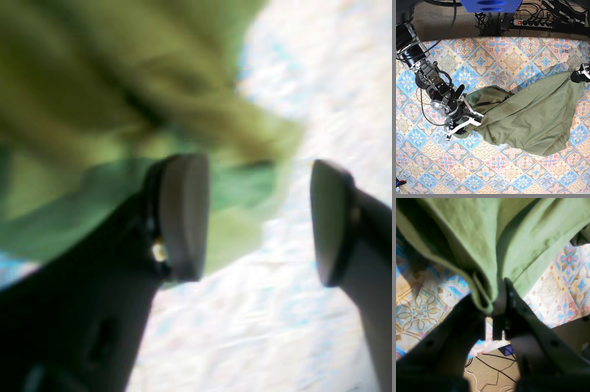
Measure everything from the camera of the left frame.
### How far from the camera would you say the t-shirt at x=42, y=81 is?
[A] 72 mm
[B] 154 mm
[B] 154 mm

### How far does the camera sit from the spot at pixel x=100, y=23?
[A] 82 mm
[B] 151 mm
[B] 151 mm

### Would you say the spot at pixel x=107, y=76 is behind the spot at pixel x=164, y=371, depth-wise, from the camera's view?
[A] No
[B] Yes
[A] No

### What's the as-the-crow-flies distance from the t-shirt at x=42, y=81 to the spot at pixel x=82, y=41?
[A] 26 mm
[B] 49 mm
[A] 26 mm

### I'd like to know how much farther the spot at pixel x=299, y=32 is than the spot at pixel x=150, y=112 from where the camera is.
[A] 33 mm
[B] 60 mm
[B] 60 mm

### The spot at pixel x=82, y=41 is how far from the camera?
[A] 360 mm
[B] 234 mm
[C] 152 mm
[C] 152 mm

